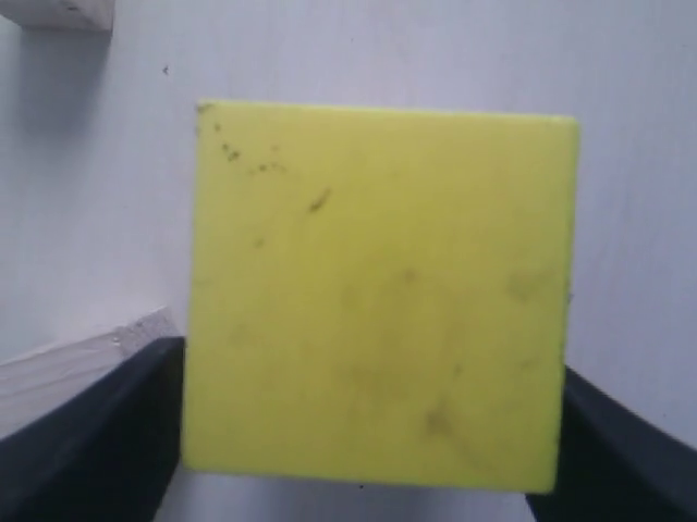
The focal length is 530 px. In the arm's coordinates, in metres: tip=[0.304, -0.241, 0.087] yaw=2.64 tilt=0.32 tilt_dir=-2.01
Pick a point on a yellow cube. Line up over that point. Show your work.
Yellow cube: at (383, 250)
Where the gripper would land: (354, 379)
Gap right in the picture ≈ 0.005 m
Gap up in the picture ≈ 0.031 m
Picture right, in the arm's axes = (cos(yaw), sin(yaw)) = (cos(2.64), sin(2.64)) = (-0.877, 0.481)
Picture up, in the arm's axes = (-sin(yaw), cos(yaw)) = (-0.481, -0.877)
Move = gap right · picture right + gap up · picture up = 0.005 · (-0.877, 0.481) + 0.031 · (-0.481, -0.877) = (-0.019, -0.025) m
Goal = tip + move = (0.304, -0.241) + (-0.019, -0.025) = (0.285, -0.266) m
Length of the move = √((-0.019)² + (-0.025)²) = 0.031 m
Already lined up (within 0.02 m)? 0.031 ≥ 0.02, so no
